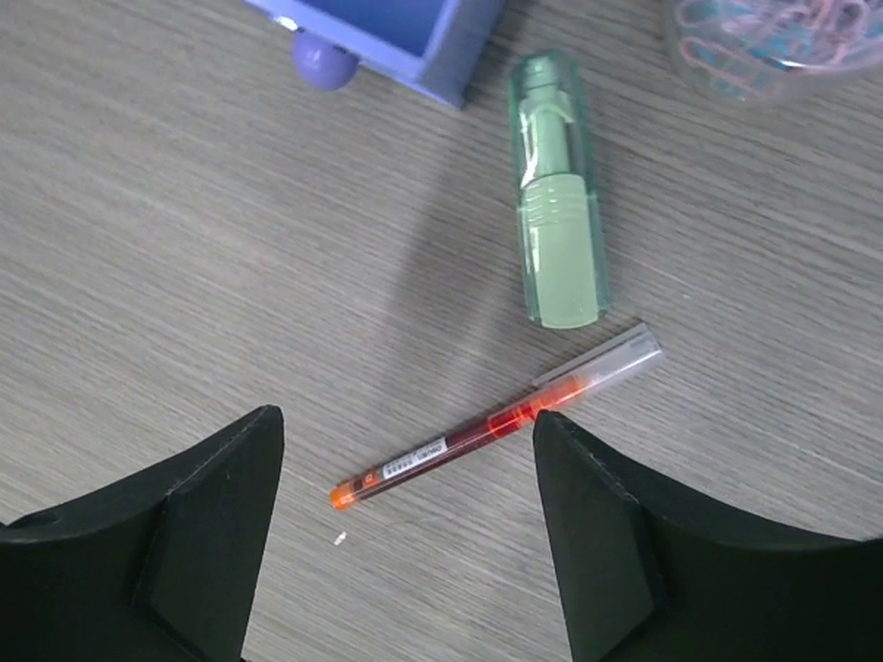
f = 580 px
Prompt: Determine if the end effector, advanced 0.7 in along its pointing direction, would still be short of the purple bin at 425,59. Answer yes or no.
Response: Yes.

